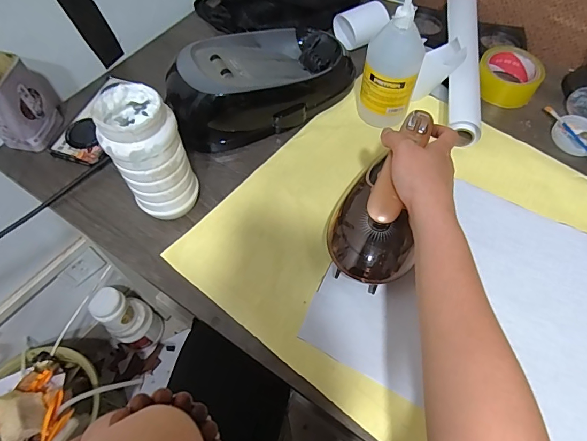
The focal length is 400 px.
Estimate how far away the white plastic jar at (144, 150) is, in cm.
47.5
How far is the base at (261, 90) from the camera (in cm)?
60.8
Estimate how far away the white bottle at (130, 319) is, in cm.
104.4
